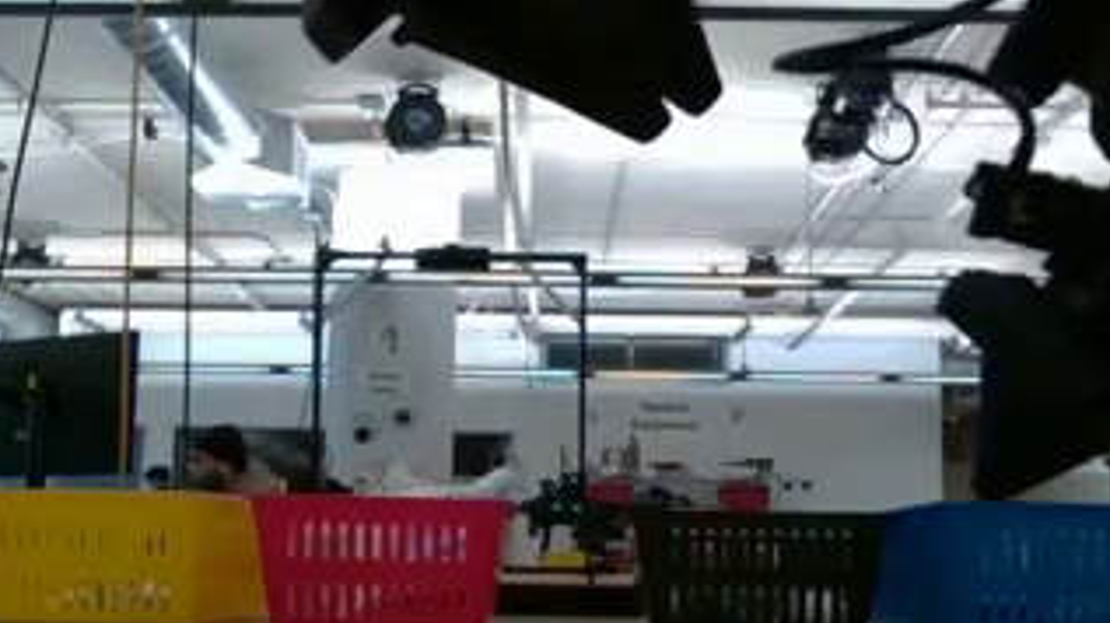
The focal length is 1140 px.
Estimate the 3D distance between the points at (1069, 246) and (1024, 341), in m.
0.077
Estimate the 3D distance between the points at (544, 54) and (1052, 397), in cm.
20.8
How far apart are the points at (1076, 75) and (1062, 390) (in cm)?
11.6
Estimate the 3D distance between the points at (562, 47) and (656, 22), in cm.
4.1
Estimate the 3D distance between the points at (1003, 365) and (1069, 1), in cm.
12.5
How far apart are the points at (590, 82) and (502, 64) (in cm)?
2.5
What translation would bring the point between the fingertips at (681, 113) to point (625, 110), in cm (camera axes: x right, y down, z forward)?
-1.5, -0.3, 0.8
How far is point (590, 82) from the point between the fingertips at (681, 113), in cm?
2.7
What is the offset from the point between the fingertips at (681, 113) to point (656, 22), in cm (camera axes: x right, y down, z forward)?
-1.0, -1.4, -3.0
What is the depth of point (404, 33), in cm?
32.0
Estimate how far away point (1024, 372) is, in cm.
38.8
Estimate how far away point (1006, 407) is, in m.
0.471
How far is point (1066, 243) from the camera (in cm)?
44.0
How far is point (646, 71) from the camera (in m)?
0.291
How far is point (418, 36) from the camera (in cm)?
31.9
